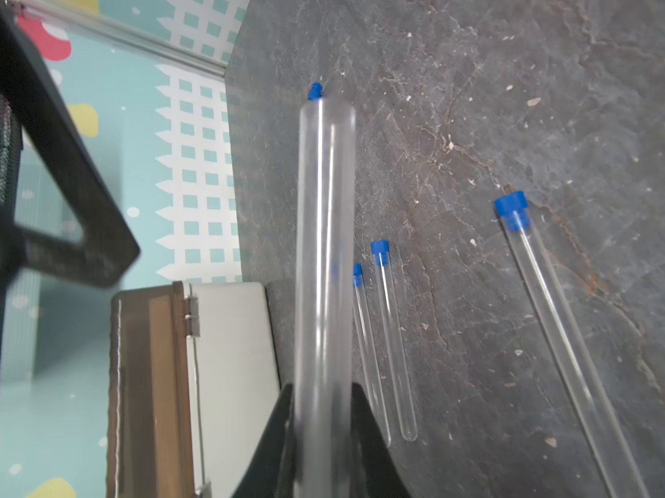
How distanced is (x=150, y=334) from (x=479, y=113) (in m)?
0.434

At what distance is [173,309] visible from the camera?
1.278 ft

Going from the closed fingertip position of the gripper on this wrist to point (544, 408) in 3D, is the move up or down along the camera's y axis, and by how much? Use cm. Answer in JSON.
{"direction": "down", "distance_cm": 4.0}

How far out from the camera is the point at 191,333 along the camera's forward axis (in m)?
0.373

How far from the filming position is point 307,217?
68mm

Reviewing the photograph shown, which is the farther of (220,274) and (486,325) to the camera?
(220,274)

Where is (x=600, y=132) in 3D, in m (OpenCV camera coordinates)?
(0.141, -0.058, 0.151)

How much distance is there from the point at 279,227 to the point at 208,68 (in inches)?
22.30

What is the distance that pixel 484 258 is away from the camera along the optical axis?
19.7cm

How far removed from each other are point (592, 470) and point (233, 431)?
0.361 metres

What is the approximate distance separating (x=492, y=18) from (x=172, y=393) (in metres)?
0.485

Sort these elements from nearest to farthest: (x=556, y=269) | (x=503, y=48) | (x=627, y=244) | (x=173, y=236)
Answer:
(x=627, y=244) → (x=556, y=269) → (x=503, y=48) → (x=173, y=236)

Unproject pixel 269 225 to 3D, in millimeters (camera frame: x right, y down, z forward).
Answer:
(-111, -38, 482)

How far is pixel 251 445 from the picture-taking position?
375 millimetres

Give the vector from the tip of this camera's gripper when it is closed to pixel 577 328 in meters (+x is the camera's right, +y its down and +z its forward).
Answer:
(0.138, -0.007, 0.063)

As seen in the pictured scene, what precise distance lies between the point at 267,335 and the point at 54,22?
29.99 inches

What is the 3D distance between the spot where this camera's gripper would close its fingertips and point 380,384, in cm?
19.8

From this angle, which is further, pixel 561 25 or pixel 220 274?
pixel 220 274

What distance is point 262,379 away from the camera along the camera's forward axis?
0.418 metres

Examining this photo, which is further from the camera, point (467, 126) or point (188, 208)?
point (188, 208)

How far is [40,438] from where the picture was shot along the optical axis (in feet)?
1.291

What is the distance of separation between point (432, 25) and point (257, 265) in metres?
0.422

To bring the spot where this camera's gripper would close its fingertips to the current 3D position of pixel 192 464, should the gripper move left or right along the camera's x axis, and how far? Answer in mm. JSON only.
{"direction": "left", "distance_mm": 163}

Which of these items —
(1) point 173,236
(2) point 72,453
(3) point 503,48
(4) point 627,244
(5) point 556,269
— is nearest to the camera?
(4) point 627,244

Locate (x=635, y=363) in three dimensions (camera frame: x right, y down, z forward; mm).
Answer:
(147, 52, 143)

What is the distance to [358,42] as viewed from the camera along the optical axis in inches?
11.74

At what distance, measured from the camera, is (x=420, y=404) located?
238 millimetres
